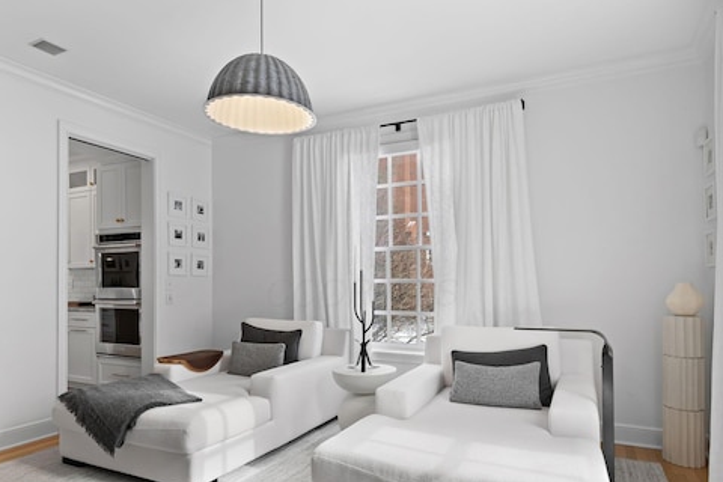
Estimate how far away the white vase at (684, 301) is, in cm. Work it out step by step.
Edges: (665, 300), (703, 300)
Real span ≈ 24.0 cm
Span in pixels = 703 - 665 = 38 px
Focal length ≈ 500 px
Distance from the camera = focal length × real span / span in pixels = 500 × 24.0 / 38 = 315.8 cm
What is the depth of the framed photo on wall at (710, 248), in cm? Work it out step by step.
Edges: (710, 231), (710, 266)
Real span ≈ 22.5 cm
Span in pixels = 266 - 231 = 35 px
Distance from the camera = focal length × real span / span in pixels = 500 × 22.5 / 35 = 321.4 cm
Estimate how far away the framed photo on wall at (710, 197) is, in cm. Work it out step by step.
Edges: (709, 179), (710, 219)
Real span ≈ 25.2 cm
Span in pixels = √((710 - 709)² + (219 - 179)²) = 40 px
Distance from the camera = focal length × real span / span in pixels = 500 × 25.2 / 40 = 315.0 cm
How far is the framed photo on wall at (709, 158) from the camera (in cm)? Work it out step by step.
Edges: (708, 138), (708, 174)
Real span ≈ 22.7 cm
Span in pixels = 174 - 138 = 36 px
Distance from the camera = focal length × real span / span in pixels = 500 × 22.7 / 36 = 315.3 cm
